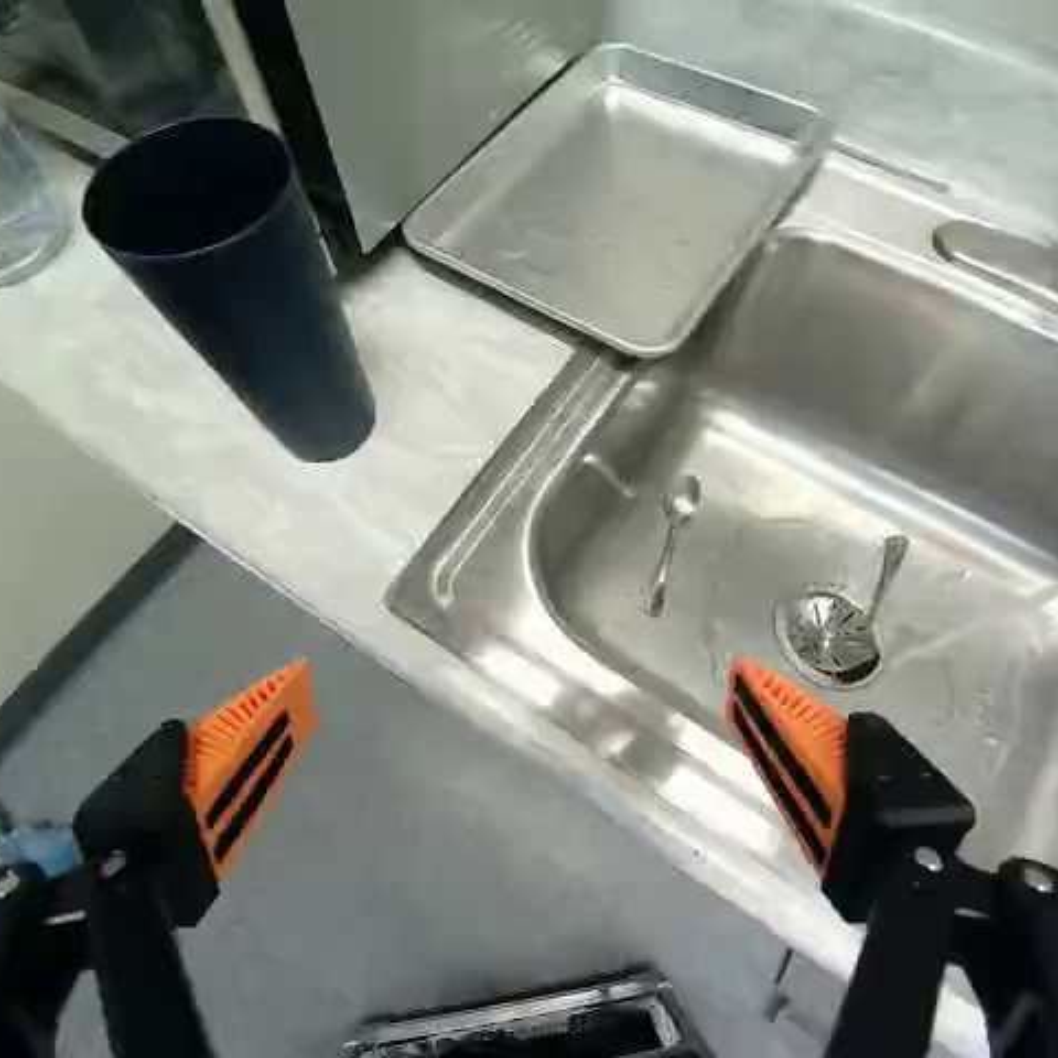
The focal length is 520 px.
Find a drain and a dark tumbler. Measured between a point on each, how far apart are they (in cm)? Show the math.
Drain: pixel (827, 642), depth ≈ 52.3 cm
Dark tumbler: pixel (239, 274), depth ≈ 21.2 cm
Gap in the image plane ≈ 47.0 cm
Depth gap = 52.3 − 21.2 = 31.1 cm
Straight-line distance = √(gap in the image plane² + depth gap²) = √(47.0² + 31.1²) = 56.4 cm
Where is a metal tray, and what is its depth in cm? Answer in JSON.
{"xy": [620, 199], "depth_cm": 44.0}
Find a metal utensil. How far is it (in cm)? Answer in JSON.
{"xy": [882, 580], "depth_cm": 53.8}
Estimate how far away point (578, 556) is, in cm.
51.2
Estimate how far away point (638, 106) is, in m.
0.489
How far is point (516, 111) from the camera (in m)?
0.449
